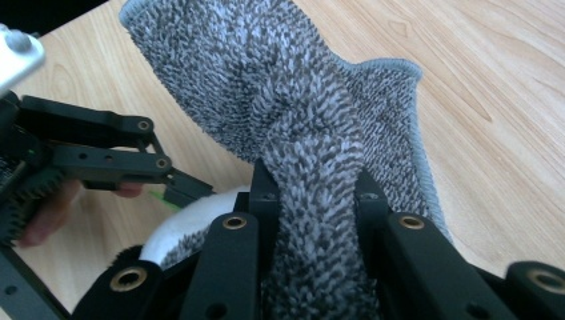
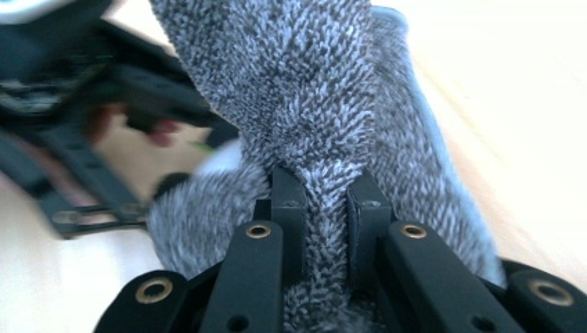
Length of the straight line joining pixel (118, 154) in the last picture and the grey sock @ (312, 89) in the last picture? 0.212 m
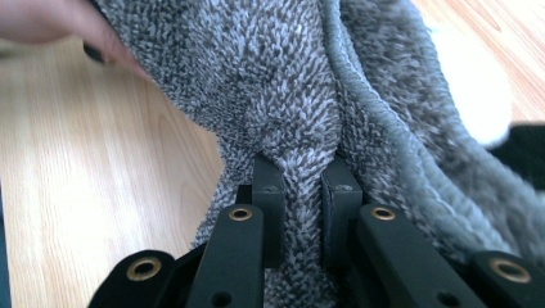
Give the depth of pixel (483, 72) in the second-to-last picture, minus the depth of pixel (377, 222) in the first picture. 0.172 m
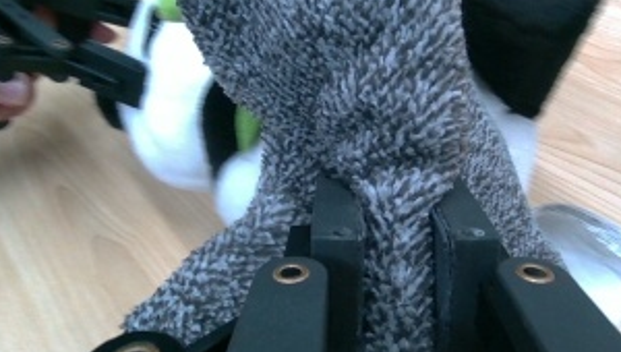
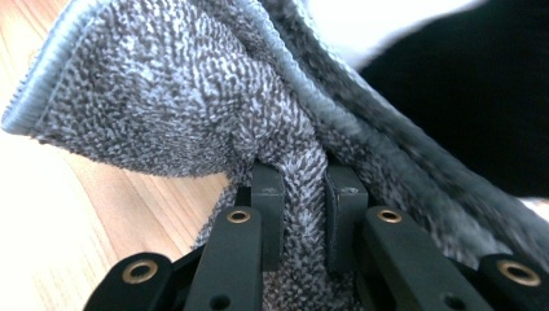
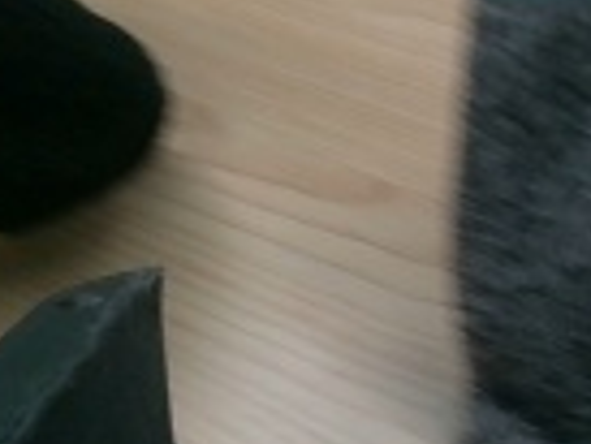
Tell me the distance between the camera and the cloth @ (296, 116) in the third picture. 0.082 m
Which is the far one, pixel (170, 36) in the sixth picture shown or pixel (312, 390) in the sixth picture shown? pixel (170, 36) in the sixth picture shown
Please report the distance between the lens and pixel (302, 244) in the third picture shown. 0.081 m
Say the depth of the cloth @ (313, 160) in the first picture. 0.076 m
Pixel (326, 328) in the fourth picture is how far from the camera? 0.059 m
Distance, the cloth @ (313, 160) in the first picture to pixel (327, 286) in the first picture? 0.031 m
